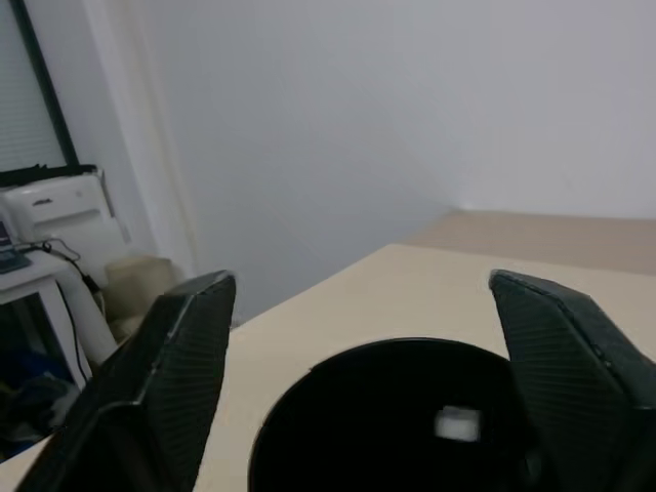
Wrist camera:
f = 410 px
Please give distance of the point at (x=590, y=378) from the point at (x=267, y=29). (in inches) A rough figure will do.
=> About 35 in.
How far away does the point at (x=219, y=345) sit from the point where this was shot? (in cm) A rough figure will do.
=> I'd estimate 9 cm.
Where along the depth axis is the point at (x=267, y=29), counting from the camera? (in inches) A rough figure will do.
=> I'd say 31 in.
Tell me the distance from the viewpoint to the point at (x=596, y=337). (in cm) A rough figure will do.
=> Roughly 6 cm from the viewpoint.
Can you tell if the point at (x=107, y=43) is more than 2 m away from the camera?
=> No
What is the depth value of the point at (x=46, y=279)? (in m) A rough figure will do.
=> Somewhere near 0.88 m.
